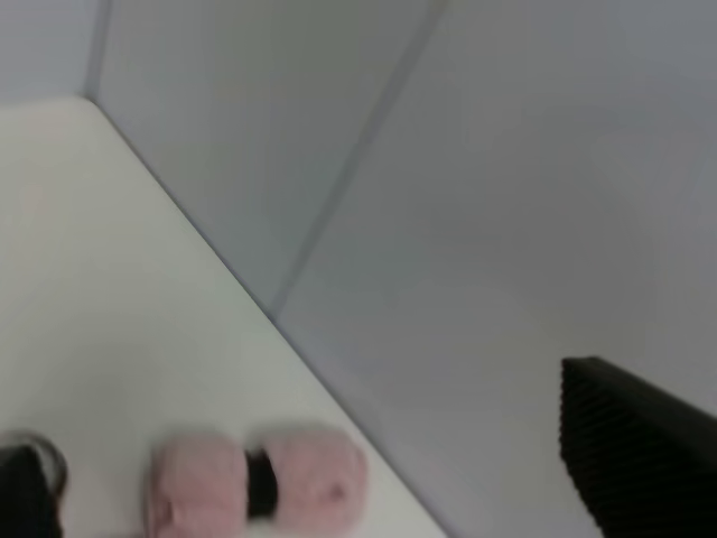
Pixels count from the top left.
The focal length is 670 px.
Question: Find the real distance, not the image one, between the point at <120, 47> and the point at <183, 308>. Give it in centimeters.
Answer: 29

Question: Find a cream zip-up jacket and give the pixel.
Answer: cream zip-up jacket not found

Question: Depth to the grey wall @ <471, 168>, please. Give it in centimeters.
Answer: 46

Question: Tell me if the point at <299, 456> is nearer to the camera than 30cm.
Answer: no

